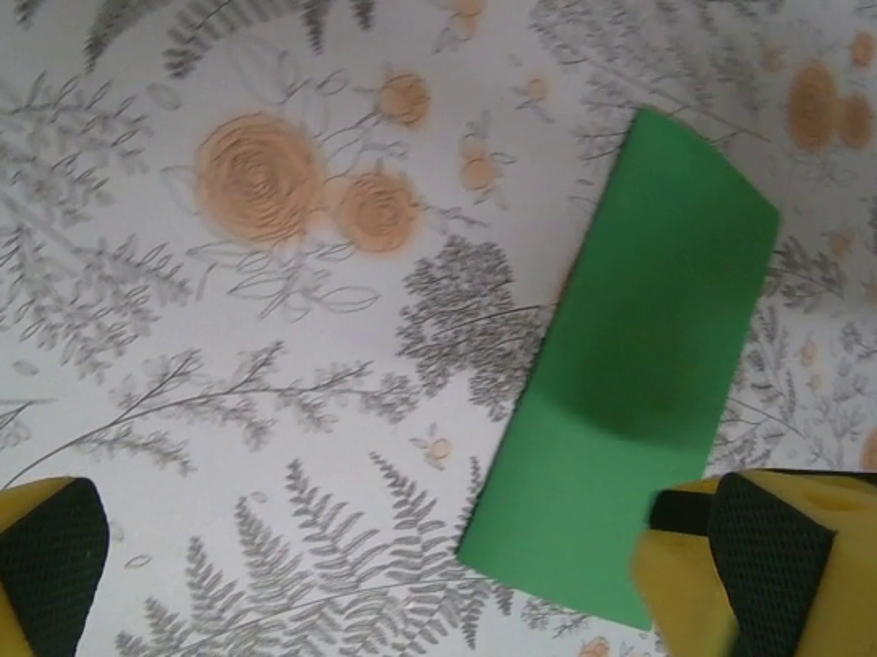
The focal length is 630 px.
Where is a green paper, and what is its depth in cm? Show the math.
Location: (622, 402)
Edges: (548, 599), (726, 163)
Size in pixels = sqrt((726 - 548)^2 + (599 - 163)^2) = 471 px
Actual size: about 21.0 cm
Distance from the camera = focal length * actual size / size in pixels = 630 * 21.0 / 471 = 28.1 cm
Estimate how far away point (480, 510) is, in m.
0.242
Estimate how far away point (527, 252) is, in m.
0.244
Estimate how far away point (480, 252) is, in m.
0.234
